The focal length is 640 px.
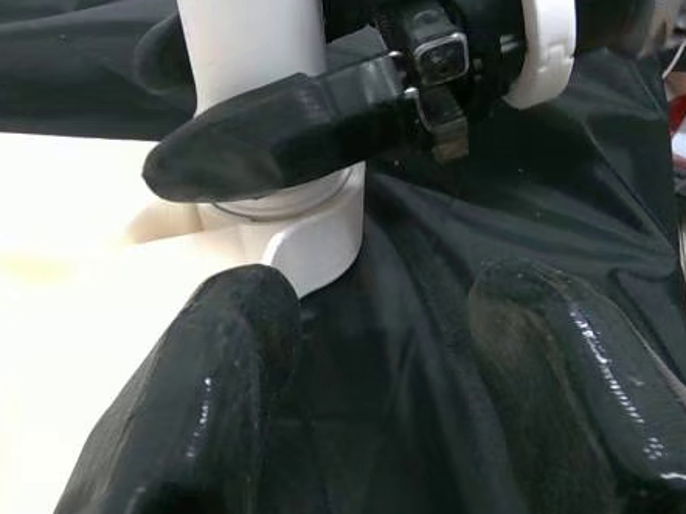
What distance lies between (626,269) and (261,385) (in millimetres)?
149

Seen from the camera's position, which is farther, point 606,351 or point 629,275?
point 629,275

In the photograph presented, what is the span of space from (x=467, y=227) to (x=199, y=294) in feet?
0.417

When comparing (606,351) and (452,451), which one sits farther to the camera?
(452,451)

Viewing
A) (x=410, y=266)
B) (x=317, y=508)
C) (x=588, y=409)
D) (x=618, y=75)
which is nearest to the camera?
(x=588, y=409)

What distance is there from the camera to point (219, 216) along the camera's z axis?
178 millimetres

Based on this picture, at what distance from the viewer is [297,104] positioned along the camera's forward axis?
13.7cm

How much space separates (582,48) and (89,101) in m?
0.200

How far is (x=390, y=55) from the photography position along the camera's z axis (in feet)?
0.464

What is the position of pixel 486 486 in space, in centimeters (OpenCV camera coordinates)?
(3.2, 5.1, 14.1)

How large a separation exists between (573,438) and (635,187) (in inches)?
6.64

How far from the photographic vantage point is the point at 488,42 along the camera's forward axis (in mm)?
142

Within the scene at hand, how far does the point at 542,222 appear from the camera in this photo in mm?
200

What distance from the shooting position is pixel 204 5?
142 millimetres

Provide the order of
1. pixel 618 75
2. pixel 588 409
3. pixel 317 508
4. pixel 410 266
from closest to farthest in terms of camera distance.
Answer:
1. pixel 588 409
2. pixel 317 508
3. pixel 410 266
4. pixel 618 75

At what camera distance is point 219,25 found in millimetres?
144

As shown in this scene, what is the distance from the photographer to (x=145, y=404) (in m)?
0.062

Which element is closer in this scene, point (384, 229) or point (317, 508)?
point (317, 508)

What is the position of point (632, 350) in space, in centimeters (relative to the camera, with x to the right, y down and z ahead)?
(3.0, 1.0, 6.7)

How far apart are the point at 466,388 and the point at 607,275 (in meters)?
0.062

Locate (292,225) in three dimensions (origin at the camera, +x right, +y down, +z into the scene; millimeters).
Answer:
(-14, -8, 169)

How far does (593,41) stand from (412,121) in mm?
53

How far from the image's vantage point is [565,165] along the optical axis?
213 millimetres
